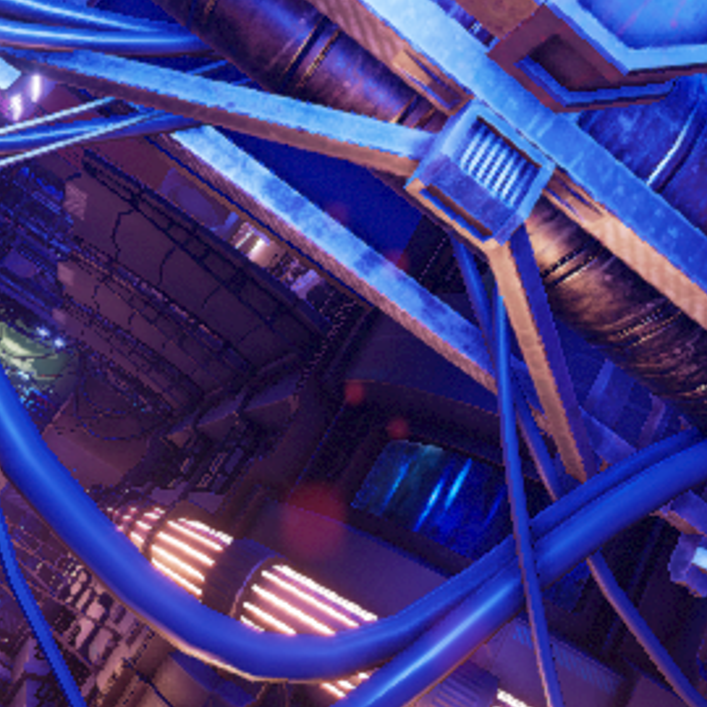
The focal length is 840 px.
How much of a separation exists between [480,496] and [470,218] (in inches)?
250

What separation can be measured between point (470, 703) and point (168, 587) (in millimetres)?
4228

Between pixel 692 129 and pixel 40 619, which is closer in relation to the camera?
pixel 40 619

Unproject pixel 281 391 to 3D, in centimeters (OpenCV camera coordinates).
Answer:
(-113, 60, 1343)

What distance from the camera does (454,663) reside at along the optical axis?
364 centimetres

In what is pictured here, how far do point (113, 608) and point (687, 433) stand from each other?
11.9m

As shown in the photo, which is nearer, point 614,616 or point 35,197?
point 614,616

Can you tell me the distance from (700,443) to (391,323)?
6.18 meters

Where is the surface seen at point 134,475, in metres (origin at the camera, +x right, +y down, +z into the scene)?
(-6.34, 3.53, 24.67)

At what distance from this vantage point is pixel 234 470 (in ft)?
50.1

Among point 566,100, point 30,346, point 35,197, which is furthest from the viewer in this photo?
point 30,346

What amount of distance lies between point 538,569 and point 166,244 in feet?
32.1

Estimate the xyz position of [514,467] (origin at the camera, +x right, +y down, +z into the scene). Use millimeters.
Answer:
(730, 510, 3768)

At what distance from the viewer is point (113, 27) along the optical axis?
4166mm

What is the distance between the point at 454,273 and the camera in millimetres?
11039

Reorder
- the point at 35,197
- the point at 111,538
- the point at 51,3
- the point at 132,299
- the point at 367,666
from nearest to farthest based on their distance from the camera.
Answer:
the point at 111,538 < the point at 367,666 < the point at 51,3 < the point at 132,299 < the point at 35,197

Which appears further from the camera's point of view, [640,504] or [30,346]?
[30,346]

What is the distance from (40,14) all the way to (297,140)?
1.66 metres

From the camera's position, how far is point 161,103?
12.2 feet

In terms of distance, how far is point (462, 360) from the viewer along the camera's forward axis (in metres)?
4.97

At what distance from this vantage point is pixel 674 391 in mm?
4210

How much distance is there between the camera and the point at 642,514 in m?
4.09

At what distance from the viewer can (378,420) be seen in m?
10.2
